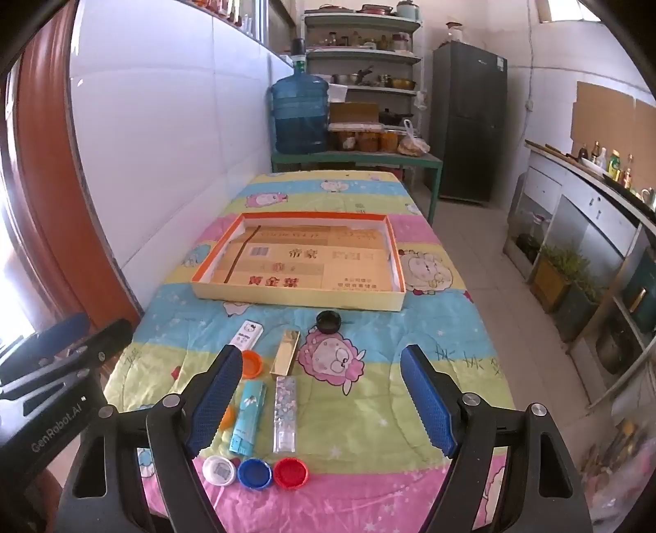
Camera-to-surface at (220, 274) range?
Around 39.2 cm.
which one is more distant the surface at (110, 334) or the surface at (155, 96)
The surface at (155, 96), by depth.
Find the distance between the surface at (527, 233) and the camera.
That's 117.5 cm.
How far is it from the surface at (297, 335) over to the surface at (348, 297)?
About 8.1 cm, straight-line.
